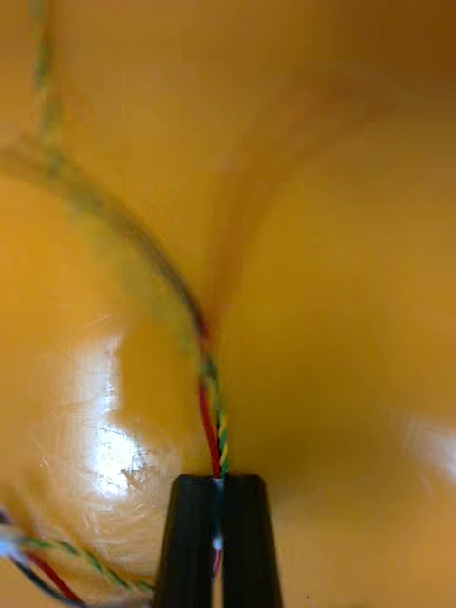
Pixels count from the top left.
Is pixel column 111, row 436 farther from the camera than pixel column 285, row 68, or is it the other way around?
Pixel column 111, row 436

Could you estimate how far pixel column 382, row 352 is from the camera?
0.086 m

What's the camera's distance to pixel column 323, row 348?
0.087 m

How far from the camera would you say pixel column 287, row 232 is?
0.080 m

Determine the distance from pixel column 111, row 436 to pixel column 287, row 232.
0.068 m

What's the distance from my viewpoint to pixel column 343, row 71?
0.071 m

